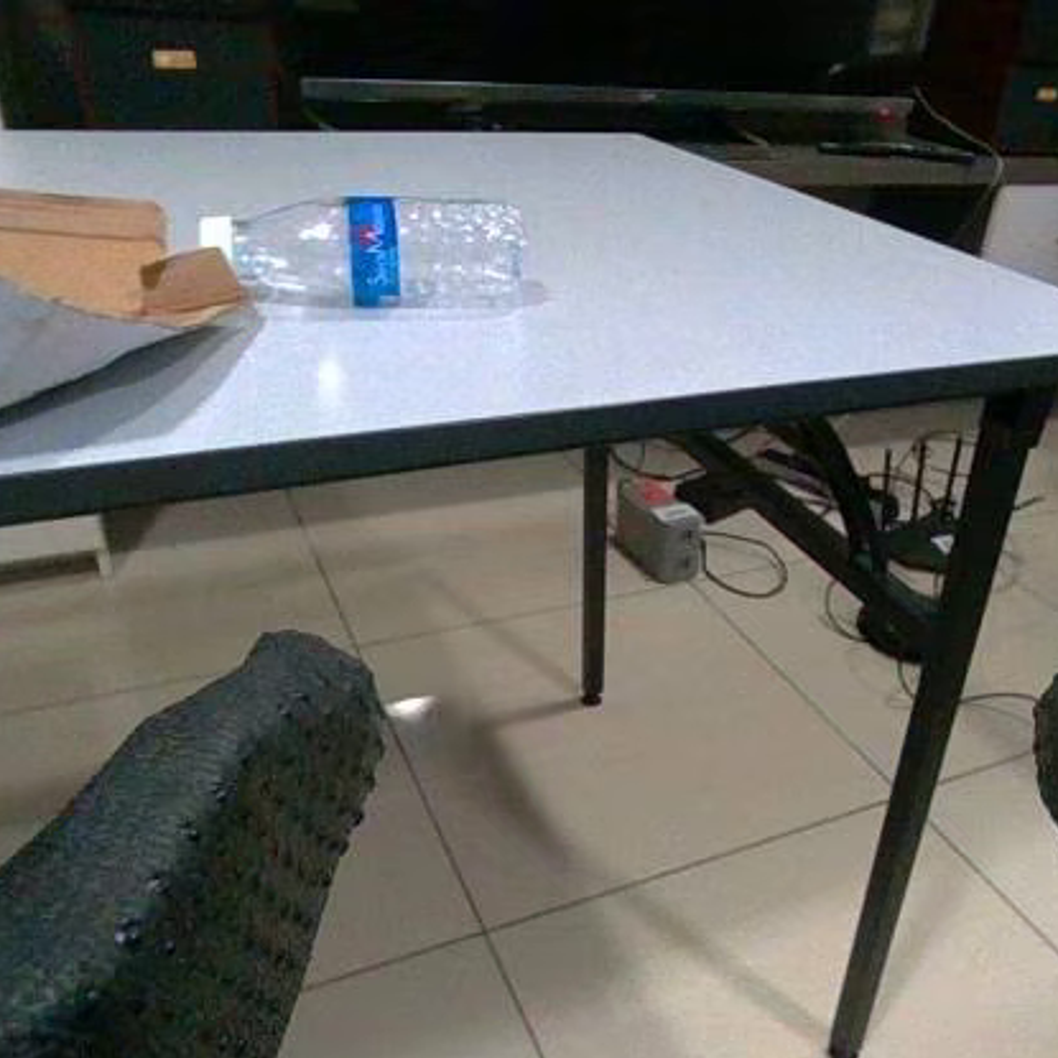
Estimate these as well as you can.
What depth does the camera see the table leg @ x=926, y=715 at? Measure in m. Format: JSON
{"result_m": 0.738}
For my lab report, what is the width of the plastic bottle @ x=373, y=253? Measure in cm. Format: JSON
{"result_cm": 5.0}
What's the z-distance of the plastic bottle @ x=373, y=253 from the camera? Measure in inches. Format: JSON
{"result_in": 19.6}
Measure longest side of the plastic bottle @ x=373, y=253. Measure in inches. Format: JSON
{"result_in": 5.6}
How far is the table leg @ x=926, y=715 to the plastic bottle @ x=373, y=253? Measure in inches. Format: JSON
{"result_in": 19.0}
